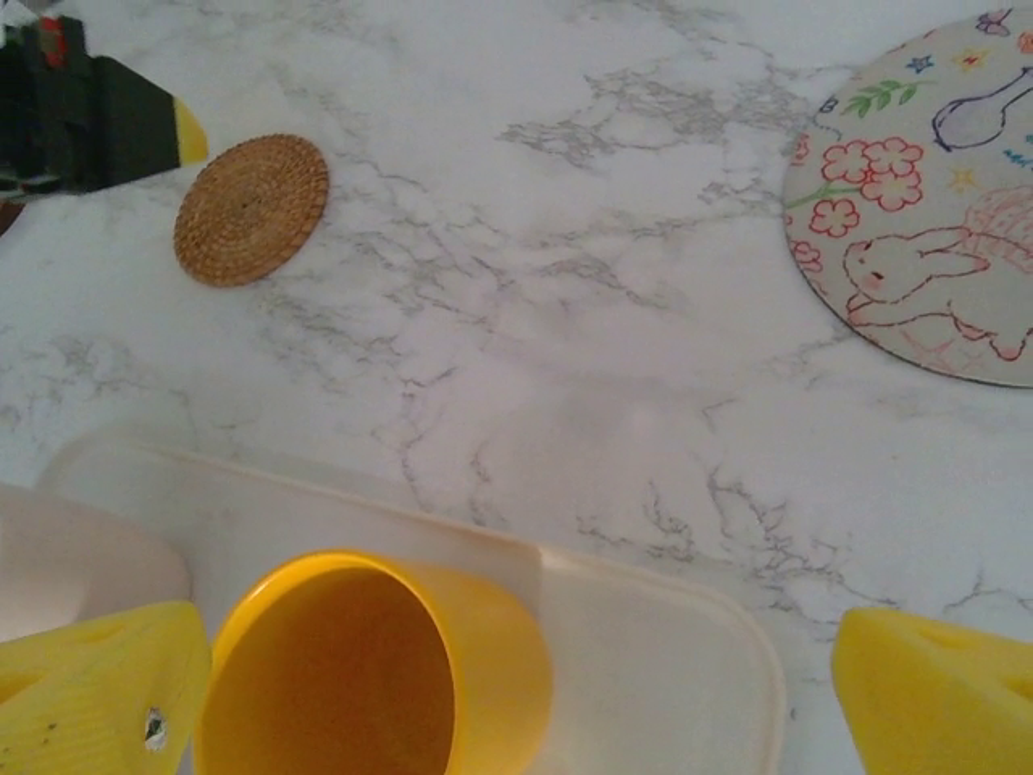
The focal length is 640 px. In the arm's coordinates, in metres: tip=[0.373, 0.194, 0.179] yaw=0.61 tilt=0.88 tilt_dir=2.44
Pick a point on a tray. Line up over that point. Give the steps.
Tray: at (669, 674)
Where the gripper would land: (647, 657)
Offset right in the image ≈ 0.007 m
Offset up in the image ≈ -0.005 m
Image right, in the arm's axes = (cos(yaw), sin(yaw)) = (cos(0.61), sin(0.61)) = (0.820, 0.573)
Image up, in the arm's axes = (-sin(yaw), cos(yaw)) = (-0.573, 0.820)
Move = offset right × image right + offset up × image up = 0.007 × (0.820, 0.573) + (-0.005) × (-0.573, 0.820) = (0.009, 0.000) m
Target = tip + move = (0.373, 0.194) + (0.009, 0.000) = (0.382, 0.194) m
Length of the move = √(0.009² + 0.000²) = 0.009 m
Lined up to begin with (within 0.02 m)? 0.009 < 0.02, so yes
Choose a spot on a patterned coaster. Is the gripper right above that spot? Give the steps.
Patterned coaster: at (909, 184)
Where the gripper would land: (647, 657)
Offset right in the image ≈ 0.124 m
Offset up in the image ≈ 0.184 m
Image right, in the arm's axes = (cos(yaw), sin(yaw)) = (cos(0.61), sin(0.61)) = (0.820, 0.573)
Image up, in the arm's axes = (-sin(yaw), cos(yaw)) = (-0.573, 0.820)
Move = offset right × image right + offset up × image up = 0.124 × (0.820, 0.573) + 0.184 × (-0.573, 0.820) = (-0.004, 0.222) m
Target = tip + move = (0.373, 0.194) + (-0.004, 0.222) = (0.369, 0.416) m
Length of the move = √((-0.004)² + 0.222²) = 0.222 m
Lined up (within 0.02 m)? 0.222 ≥ 0.02, so no
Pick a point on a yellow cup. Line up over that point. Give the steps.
Yellow cup: at (360, 662)
Where the gripper would land: (647, 657)
Offset right in the image ≈ -0.107 m
Offset up in the image ≈ -0.002 m
Image right, in the arm's axes = (cos(yaw), sin(yaw)) = (cos(0.61), sin(0.61)) = (0.820, 0.573)
Image up, in the arm's axes = (-sin(yaw), cos(yaw)) = (-0.573, 0.820)
Move = offset right × image right + offset up × image up = -0.107 × (0.820, 0.573) + (-0.002) × (-0.573, 0.820) = (-0.087, -0.063) m
Target = tip + move = (0.373, 0.194) + (-0.087, -0.063) = (0.286, 0.131) m
Length of the move = √((-0.087)² + (-0.063)²) = 0.107 m
Lined up to begin with (within 0.02 m)? 0.107 ≥ 0.02, so no
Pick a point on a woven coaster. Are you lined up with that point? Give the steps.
Woven coaster: at (252, 205)
Where the gripper would land: (647, 657)
Offset right in the image ≈ -0.214 m
Offset up in the image ≈ 0.250 m
Image right, in the arm's axes = (cos(yaw), sin(yaw)) = (cos(0.61), sin(0.61)) = (0.820, 0.573)
Image up, in the arm's axes = (-sin(yaw), cos(yaw)) = (-0.573, 0.820)
Move = offset right × image right + offset up × image up = -0.214 × (0.820, 0.573) + 0.250 × (-0.573, 0.820) = (-0.319, 0.082) m
Target = tip + move = (0.373, 0.194) + (-0.319, 0.082) = (0.054, 0.276) m
Length of the move = √((-0.319)² + 0.082²) = 0.329 m
Lined up (within 0.02 m)? 0.329 ≥ 0.02, so no
